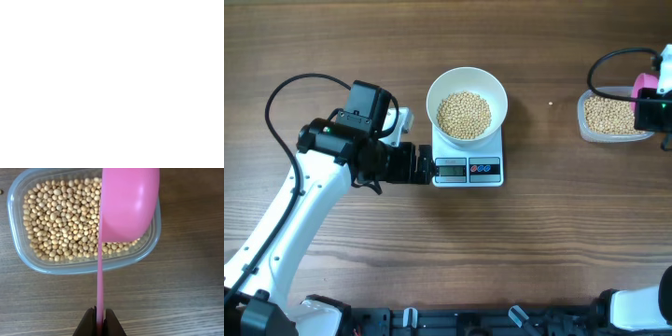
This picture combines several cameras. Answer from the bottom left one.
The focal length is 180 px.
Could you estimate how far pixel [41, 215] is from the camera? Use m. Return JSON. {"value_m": 0.204}
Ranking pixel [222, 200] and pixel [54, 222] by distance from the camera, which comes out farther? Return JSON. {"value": "pixel [222, 200]"}
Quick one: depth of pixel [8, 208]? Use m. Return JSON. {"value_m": 0.180}
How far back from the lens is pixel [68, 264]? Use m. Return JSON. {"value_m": 0.202}
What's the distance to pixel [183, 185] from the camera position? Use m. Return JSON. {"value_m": 0.263}
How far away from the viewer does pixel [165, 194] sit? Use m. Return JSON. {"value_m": 0.262}
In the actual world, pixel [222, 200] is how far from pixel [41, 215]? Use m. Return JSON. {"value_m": 0.253}
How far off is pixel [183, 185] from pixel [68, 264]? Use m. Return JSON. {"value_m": 0.196}
